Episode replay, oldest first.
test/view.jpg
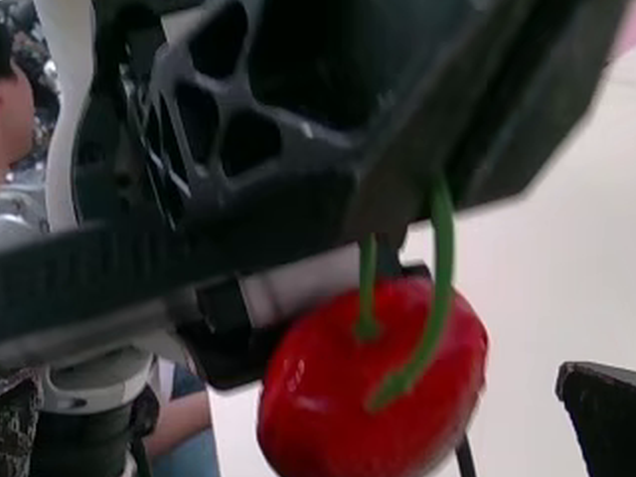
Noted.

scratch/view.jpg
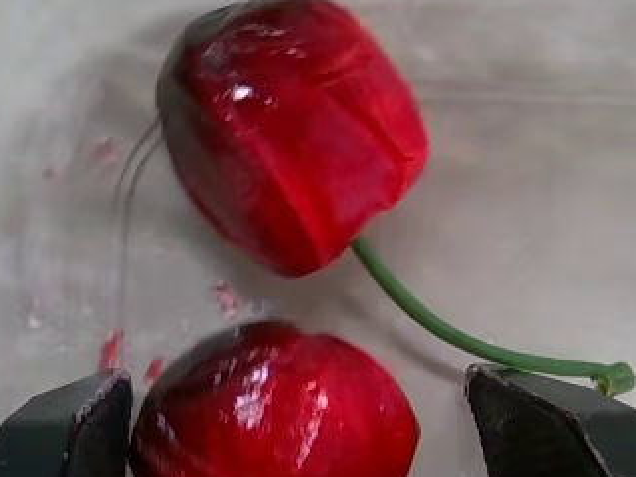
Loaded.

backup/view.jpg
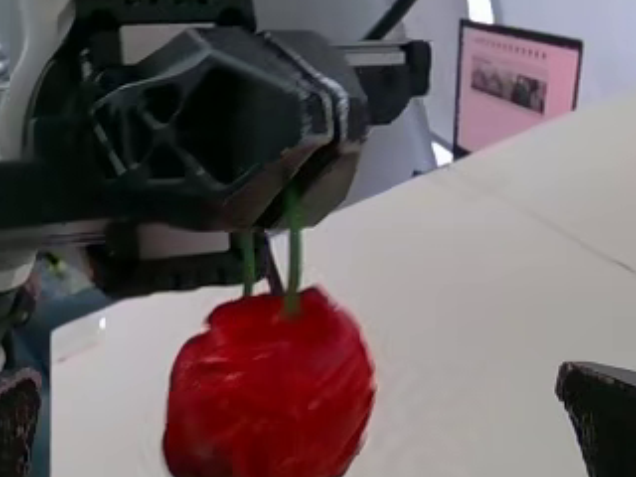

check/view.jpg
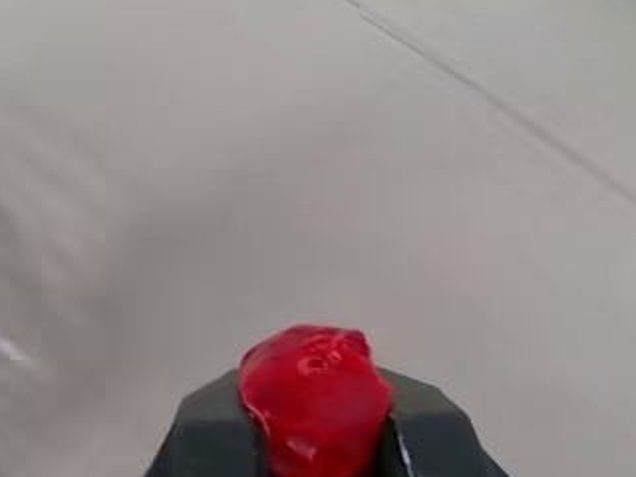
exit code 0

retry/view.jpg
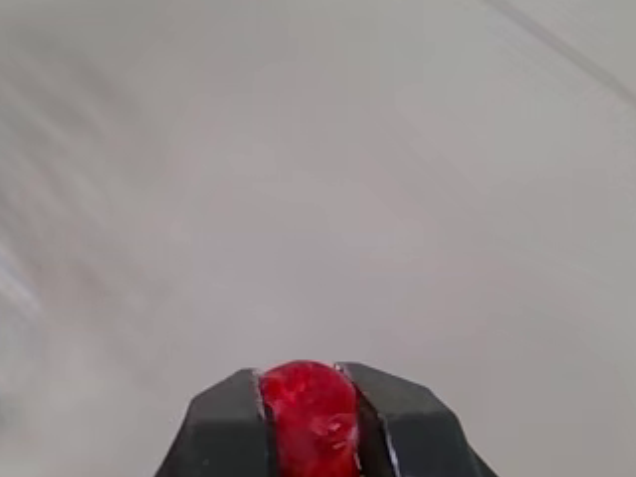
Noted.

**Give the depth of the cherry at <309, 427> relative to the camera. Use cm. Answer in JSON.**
{"answer_cm": 7.6}

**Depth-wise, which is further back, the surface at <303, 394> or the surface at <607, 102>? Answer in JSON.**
{"answer": "surface at <607, 102>"}

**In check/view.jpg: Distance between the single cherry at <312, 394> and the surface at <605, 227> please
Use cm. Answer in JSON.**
{"answer_cm": 26.2}

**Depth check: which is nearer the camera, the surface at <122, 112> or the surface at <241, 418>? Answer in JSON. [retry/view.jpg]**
{"answer": "surface at <241, 418>"}

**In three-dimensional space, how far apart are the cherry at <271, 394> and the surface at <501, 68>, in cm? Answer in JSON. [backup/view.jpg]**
{"answer_cm": 103.8}

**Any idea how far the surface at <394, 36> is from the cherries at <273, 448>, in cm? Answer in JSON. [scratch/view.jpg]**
{"answer_cm": 5.8}

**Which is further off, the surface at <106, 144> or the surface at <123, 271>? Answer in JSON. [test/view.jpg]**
{"answer": "surface at <106, 144>"}

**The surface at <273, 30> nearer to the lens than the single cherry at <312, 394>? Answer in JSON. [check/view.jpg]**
{"answer": false}

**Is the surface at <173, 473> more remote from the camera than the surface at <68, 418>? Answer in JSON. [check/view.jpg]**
{"answer": false}

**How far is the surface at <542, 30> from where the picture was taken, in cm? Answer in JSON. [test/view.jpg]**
{"answer_cm": 6.9}

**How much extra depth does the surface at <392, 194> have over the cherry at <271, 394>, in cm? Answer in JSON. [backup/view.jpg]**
{"answer_cm": 62.9}

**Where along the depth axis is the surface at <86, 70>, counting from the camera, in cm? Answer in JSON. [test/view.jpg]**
{"answer_cm": 13.1}

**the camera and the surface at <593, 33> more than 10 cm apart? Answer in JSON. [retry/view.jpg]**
{"answer": true}

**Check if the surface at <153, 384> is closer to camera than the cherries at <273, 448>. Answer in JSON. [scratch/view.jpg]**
{"answer": false}

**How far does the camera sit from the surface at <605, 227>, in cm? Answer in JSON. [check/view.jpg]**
{"answer_cm": 31.0}

